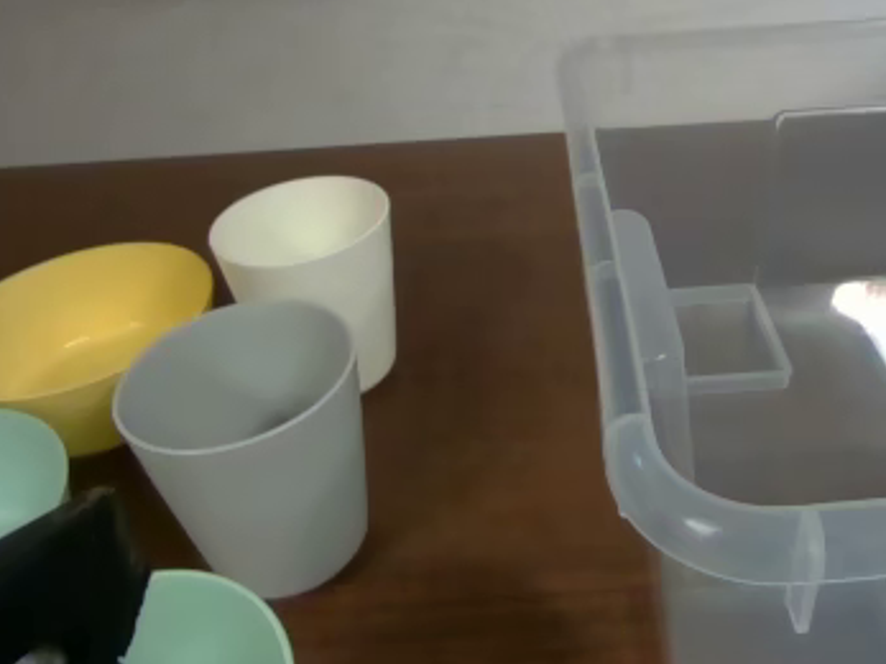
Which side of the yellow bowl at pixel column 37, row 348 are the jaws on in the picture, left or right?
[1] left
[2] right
[2] right
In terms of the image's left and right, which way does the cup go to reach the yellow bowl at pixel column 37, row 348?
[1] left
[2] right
[1] left
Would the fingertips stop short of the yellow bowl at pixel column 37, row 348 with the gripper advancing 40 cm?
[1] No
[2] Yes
[1] No
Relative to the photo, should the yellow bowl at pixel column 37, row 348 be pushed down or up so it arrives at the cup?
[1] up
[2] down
[1] up
